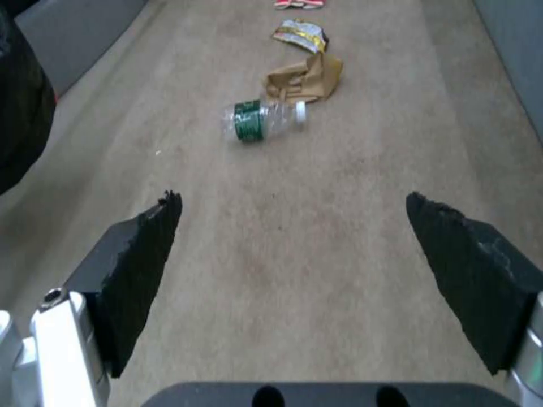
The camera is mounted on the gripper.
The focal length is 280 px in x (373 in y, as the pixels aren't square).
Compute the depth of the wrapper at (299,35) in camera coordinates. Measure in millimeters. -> about 756 millimeters
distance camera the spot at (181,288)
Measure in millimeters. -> about 444 millimeters
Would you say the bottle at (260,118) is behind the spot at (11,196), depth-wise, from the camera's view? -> no
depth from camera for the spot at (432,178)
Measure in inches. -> about 17.8 inches
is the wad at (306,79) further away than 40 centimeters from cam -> yes
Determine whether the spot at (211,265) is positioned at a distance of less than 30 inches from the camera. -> yes
